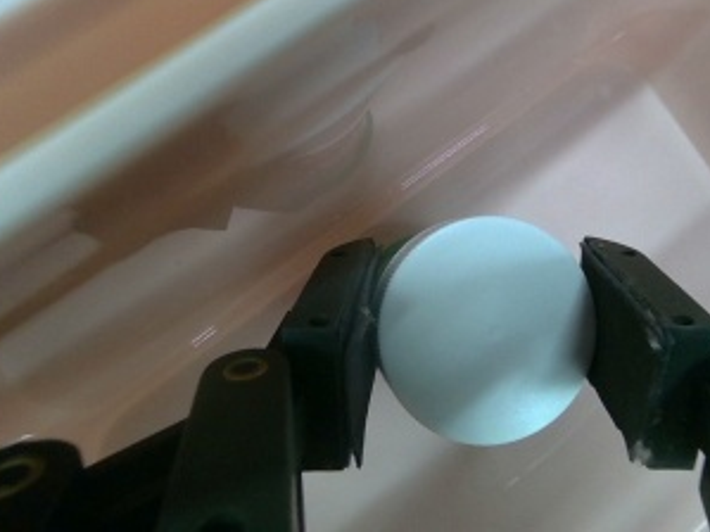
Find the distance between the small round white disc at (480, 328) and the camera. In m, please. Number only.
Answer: 0.076
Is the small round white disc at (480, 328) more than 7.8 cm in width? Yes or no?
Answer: No.
